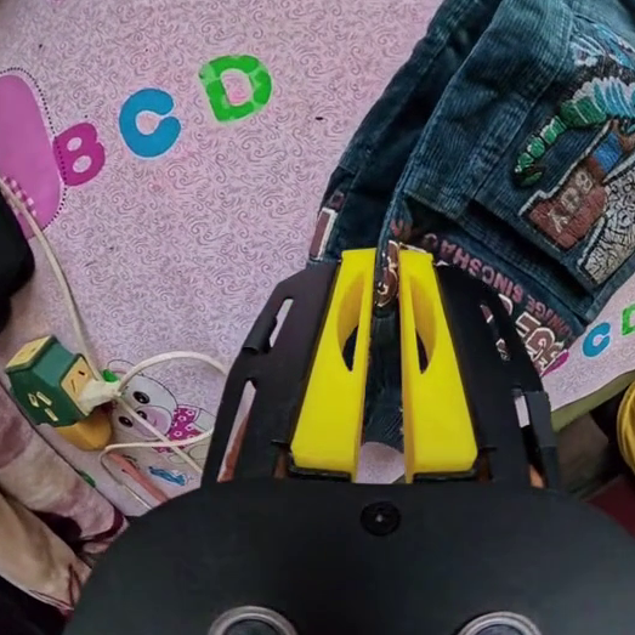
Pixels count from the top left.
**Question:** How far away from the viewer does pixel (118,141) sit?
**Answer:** 7.0 inches

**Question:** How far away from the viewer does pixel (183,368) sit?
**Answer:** 10.4 inches

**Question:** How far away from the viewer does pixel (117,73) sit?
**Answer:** 6.1 inches

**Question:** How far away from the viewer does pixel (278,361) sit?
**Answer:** 3.4 inches

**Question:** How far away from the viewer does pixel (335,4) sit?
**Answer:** 5.5 inches

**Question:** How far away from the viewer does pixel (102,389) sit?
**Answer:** 9.8 inches

